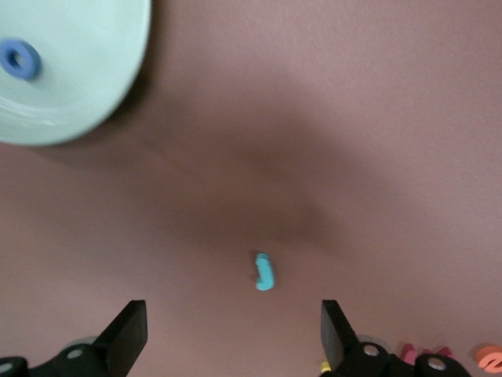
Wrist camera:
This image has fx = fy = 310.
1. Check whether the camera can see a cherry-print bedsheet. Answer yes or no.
no
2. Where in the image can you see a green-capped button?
not found
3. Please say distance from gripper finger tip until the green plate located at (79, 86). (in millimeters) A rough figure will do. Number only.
181
